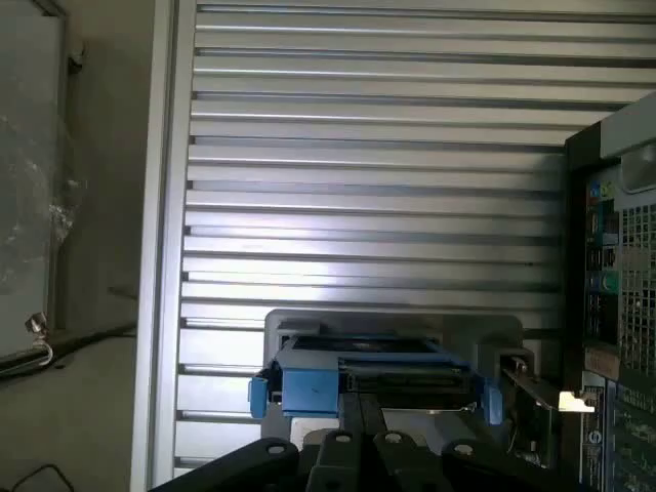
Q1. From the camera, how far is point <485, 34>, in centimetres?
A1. approx. 34.9 cm

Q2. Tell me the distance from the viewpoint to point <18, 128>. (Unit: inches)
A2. approx. 41.3 in

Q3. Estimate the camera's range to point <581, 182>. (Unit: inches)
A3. approx. 12.8 in

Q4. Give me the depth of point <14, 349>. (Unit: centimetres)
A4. approx. 105.4 cm

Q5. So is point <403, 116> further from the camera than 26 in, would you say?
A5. no

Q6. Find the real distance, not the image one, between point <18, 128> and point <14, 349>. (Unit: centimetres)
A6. approx. 58.1 cm

